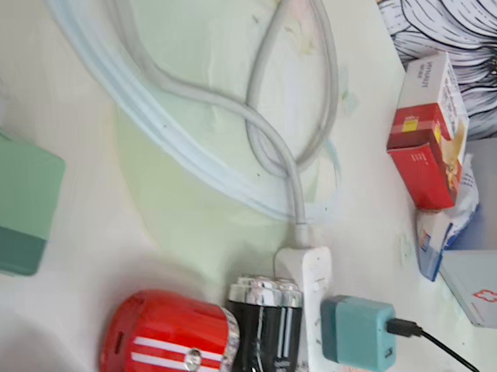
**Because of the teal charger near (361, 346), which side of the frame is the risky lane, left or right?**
right

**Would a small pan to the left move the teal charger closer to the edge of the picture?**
yes

